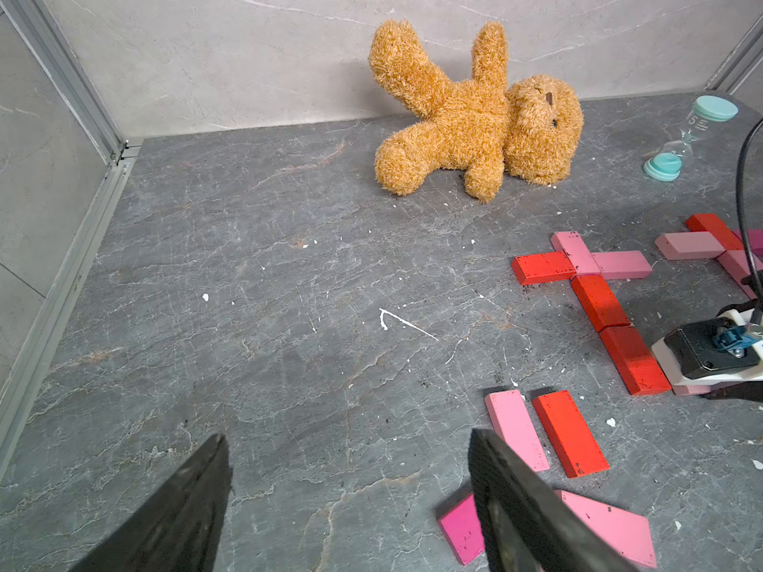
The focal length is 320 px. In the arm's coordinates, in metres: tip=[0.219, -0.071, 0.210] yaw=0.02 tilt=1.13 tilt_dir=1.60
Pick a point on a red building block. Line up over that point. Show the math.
Red building block: pixel (601, 306)
Where the gripper would land: (355, 507)
Offset right in the image ≈ 0.261 m
Offset up in the image ≈ 0.162 m
Image right, in the arm's axes = (cos(yaw), sin(yaw)) = (cos(0.02), sin(0.02)) = (1.000, 0.020)
Image up, in the arm's axes = (-sin(yaw), cos(yaw)) = (-0.020, 1.000)
Move = offset right × image right + offset up × image up = 0.261 × (1.000, 0.020) + 0.162 × (-0.020, 1.000) = (0.258, 0.167) m
Goal = tip + move = (0.219, -0.071) + (0.258, 0.167) = (0.477, 0.096) m
Length of the move = √(0.258² + 0.167²) = 0.307 m
Lined up to begin with (within 0.02 m)? 0.307 ≥ 0.02, so no
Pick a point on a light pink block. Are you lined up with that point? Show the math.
Light pink block: pixel (506, 406)
Where the gripper would land: (355, 507)
Offset right in the image ≈ 0.134 m
Offset up in the image ≈ 0.067 m
Image right, in the arm's axes = (cos(yaw), sin(yaw)) = (cos(0.02), sin(0.02)) = (1.000, 0.020)
Image up, in the arm's axes = (-sin(yaw), cos(yaw)) = (-0.020, 1.000)
Move = offset right × image right + offset up × image up = 0.134 × (1.000, 0.020) + 0.067 × (-0.020, 1.000) = (0.133, 0.070) m
Goal = tip + move = (0.219, -0.071) + (0.133, 0.070) = (0.352, -0.001) m
Length of the move = √(0.133² + 0.070²) = 0.150 m
Lined up (within 0.02 m)? 0.150 ≥ 0.02, so no
